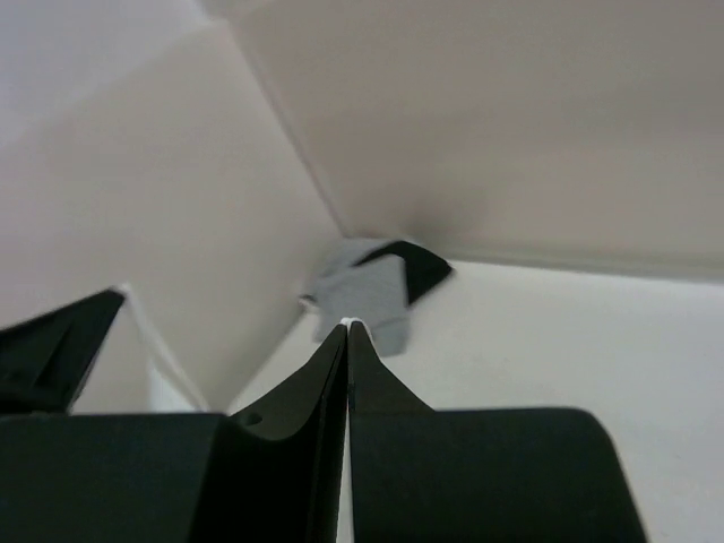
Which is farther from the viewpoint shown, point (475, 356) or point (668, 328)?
point (475, 356)

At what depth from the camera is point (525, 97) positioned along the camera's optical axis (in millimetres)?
608

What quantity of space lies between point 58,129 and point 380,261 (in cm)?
56.6

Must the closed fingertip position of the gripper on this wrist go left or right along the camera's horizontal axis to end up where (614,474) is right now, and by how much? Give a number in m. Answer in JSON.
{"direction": "right", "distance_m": 0.023}

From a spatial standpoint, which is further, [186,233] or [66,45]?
[186,233]

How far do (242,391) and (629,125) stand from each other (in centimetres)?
77.8

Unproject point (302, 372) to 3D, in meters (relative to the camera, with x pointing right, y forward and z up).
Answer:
(-0.014, 0.104, -0.023)

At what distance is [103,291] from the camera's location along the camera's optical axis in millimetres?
310

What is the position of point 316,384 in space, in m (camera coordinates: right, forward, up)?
(-0.010, 0.094, -0.023)

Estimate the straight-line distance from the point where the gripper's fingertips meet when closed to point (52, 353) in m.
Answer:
0.24

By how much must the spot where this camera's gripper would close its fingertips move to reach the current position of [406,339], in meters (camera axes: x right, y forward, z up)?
(0.080, 0.636, -0.094)

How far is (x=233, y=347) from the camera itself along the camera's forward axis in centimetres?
93.0

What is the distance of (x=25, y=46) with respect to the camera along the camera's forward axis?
24.19 inches

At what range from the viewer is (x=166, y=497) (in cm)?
3.0

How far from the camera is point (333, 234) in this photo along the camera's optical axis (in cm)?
111.0

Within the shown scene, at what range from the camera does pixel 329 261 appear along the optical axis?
1017mm

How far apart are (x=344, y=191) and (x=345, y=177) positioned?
46 millimetres

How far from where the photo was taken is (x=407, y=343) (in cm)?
77.8

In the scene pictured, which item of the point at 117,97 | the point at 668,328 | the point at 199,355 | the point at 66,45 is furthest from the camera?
the point at 199,355

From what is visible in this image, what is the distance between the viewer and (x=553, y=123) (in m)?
0.61

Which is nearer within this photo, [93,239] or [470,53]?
[470,53]

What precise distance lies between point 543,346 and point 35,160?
0.79 meters

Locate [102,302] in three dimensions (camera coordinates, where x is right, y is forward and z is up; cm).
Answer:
(-18.1, 30.6, -1.9)

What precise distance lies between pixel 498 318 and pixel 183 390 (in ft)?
1.98

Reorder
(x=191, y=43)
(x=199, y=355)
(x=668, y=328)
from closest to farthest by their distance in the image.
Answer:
(x=668, y=328) < (x=191, y=43) < (x=199, y=355)

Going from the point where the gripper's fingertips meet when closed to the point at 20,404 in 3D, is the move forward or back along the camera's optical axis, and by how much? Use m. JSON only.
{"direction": "forward", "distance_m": 0.120}

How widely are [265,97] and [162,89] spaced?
216 mm
